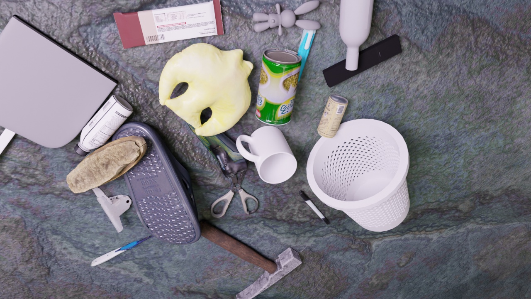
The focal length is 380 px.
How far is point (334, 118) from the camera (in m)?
0.731
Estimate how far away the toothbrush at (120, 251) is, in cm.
84.3
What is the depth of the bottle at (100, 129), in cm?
63.6
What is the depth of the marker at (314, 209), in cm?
91.5
